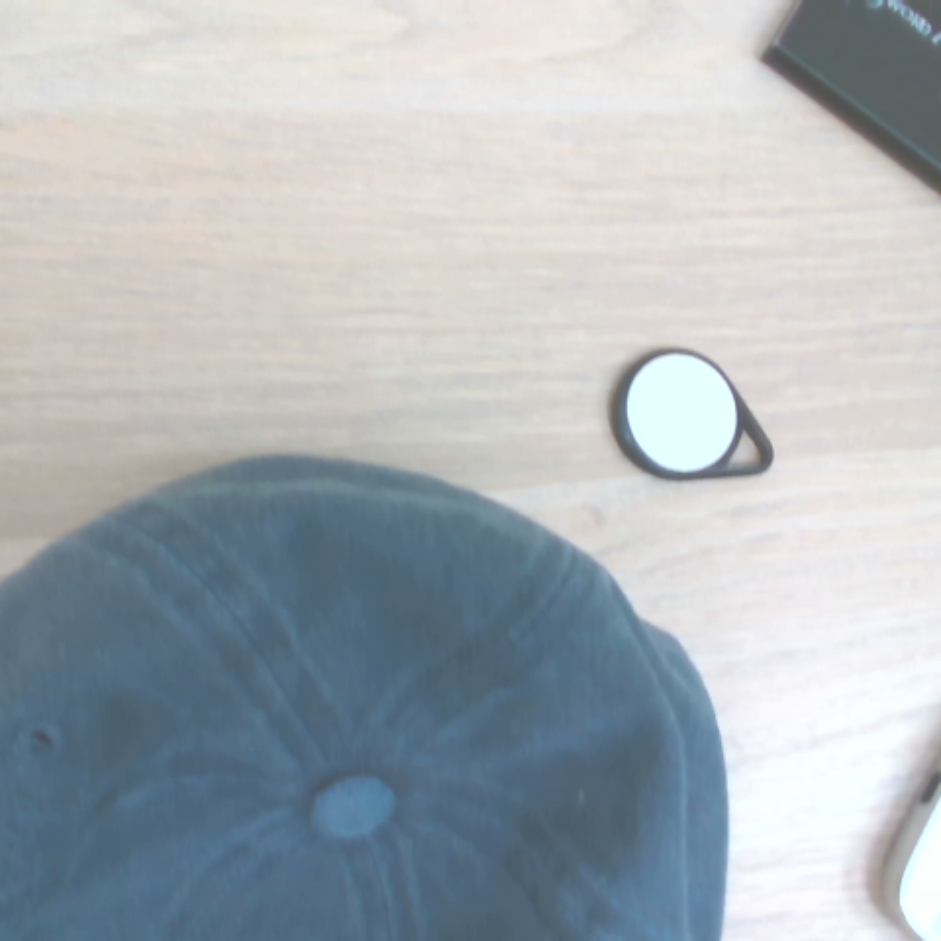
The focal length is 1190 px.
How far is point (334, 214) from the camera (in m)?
0.29
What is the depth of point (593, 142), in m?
0.31
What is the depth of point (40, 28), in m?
0.28
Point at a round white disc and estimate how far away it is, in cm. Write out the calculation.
Pixel: (681, 402)
Edges: (681, 353), (681, 471)
Span in the image = 471 - 353 = 118 px
Physical span ≈ 3.0 cm
Distance from the camera = focal length * physical span / span in the image = 1190 * 3.0 / 118 = 30.3 cm
